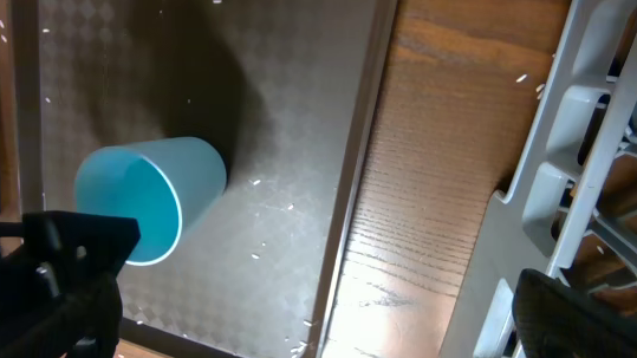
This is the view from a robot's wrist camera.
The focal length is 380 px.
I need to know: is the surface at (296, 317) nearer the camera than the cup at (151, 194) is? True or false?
false
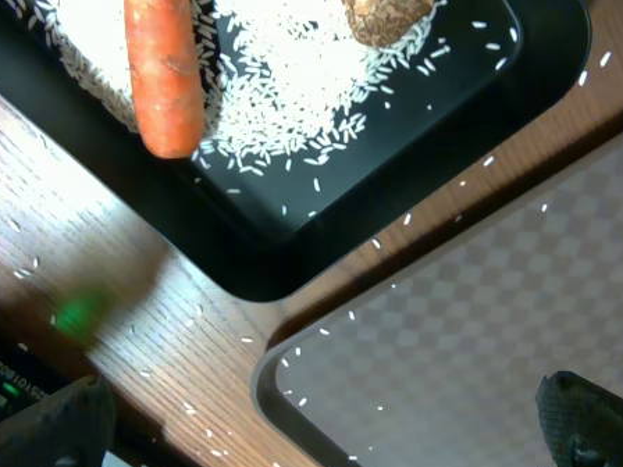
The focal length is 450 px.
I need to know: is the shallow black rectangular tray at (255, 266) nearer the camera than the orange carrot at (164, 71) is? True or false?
false
